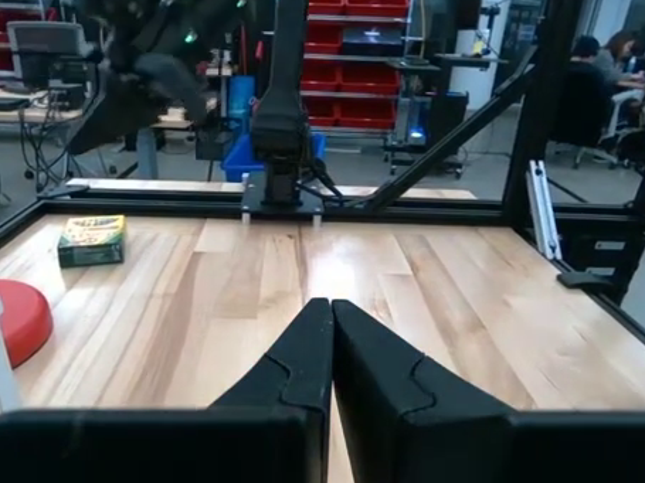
What is the distance between the camera and the spot at pixel column 34, row 400?
1) 1.8 ft
2) 3.0 ft
3) 1.1 ft
3) 1.1 ft
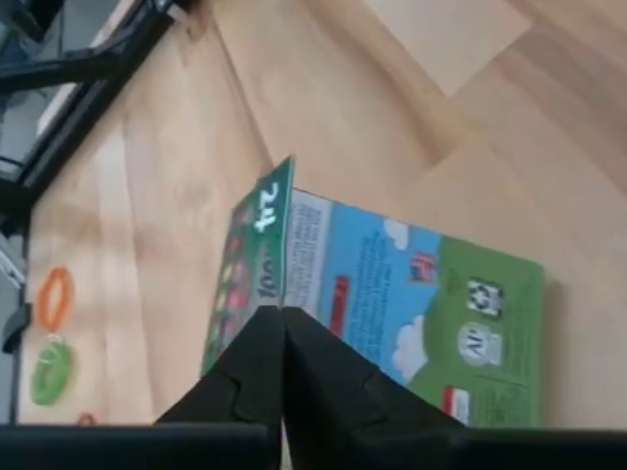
What is the distance between the camera and the spot at pixel column 360, row 202?
1) 1.4 ft
2) 0.8 ft
2) 0.8 ft
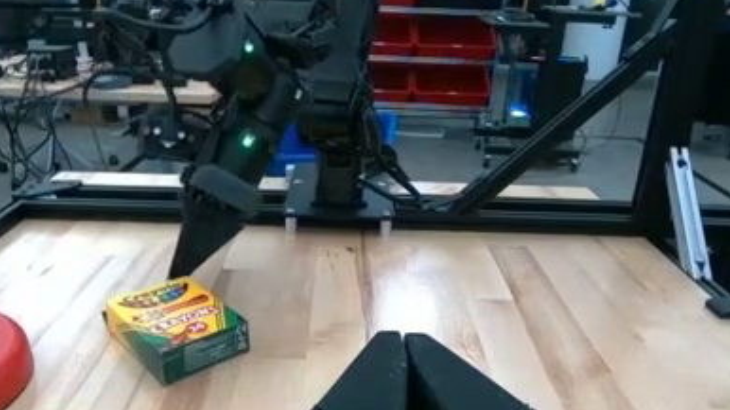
What is the distance between the camera and the spot at pixel column 25, row 44?
1) 18.1 ft
2) 64.7 ft
3) 34.2 ft
4) 9.6 ft
4) 9.6 ft
